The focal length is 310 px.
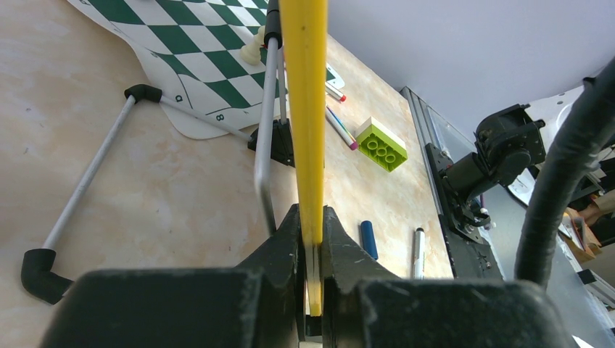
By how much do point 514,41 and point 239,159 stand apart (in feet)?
2.230

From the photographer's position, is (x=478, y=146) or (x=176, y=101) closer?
(x=176, y=101)

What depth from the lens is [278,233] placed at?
0.352 ft

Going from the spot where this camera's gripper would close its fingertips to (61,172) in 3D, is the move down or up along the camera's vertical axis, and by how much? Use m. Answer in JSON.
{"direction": "up", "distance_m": 0.020}

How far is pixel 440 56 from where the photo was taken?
2.244ft

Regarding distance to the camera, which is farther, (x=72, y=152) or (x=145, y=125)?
(x=145, y=125)

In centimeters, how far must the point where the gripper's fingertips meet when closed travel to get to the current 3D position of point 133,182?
12.0

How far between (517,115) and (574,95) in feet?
0.213

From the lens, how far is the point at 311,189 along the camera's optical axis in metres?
0.080

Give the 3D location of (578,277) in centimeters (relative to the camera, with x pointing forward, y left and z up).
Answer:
(69.5, -59.6, -23.2)

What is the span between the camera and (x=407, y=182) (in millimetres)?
440

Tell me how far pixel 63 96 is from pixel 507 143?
0.474 metres

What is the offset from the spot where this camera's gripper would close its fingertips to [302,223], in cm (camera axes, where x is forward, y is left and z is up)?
(-5.7, 0.3, 0.5)

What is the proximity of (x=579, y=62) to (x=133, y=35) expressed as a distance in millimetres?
848

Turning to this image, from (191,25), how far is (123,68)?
11.7 centimetres

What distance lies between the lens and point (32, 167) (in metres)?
0.163

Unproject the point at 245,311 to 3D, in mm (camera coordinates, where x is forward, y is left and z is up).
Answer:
(35, 8, -16)

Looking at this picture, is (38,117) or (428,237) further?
(428,237)

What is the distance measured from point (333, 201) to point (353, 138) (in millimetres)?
118

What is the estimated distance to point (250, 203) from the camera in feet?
0.796

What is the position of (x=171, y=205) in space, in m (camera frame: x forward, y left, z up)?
(0.199, 0.090, -0.020)

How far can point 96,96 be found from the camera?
0.692ft

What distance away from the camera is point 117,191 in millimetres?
183

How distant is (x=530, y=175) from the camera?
3.222 ft

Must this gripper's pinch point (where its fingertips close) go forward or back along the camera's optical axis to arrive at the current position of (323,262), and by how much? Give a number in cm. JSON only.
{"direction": "back", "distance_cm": 5.1}

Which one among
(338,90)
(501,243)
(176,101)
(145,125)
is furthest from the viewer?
(501,243)

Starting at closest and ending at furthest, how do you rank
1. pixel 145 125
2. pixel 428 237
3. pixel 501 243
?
pixel 145 125 → pixel 428 237 → pixel 501 243
